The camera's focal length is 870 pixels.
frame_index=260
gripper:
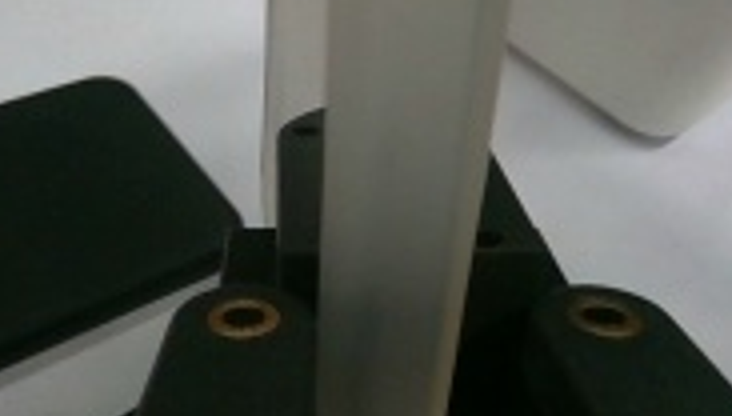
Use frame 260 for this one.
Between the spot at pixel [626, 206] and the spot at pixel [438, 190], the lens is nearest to the spot at pixel [438, 190].
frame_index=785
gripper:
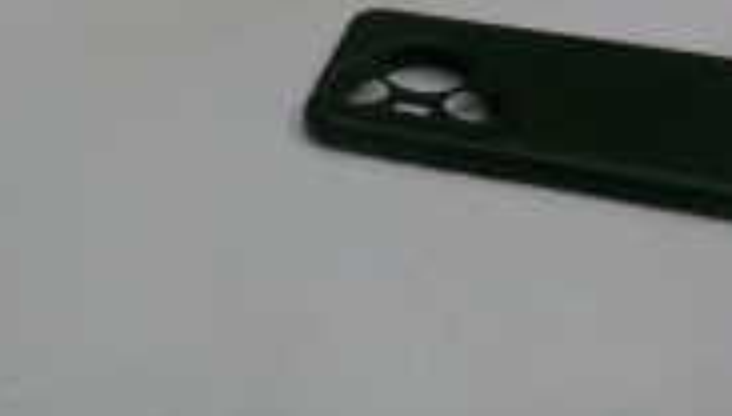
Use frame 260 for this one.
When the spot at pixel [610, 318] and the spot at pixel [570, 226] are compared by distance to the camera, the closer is the spot at pixel [610, 318].
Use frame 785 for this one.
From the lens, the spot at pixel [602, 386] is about 0.207m away.
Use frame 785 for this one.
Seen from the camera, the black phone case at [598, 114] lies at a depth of 0.272m.
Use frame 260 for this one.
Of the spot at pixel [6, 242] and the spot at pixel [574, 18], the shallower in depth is the spot at pixel [6, 242].
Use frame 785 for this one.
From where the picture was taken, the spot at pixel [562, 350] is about 0.214m away.
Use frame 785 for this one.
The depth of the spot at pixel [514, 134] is 0.262m.
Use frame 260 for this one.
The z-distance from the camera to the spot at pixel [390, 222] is 0.070m.
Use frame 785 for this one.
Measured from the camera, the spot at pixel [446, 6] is 0.341m away.
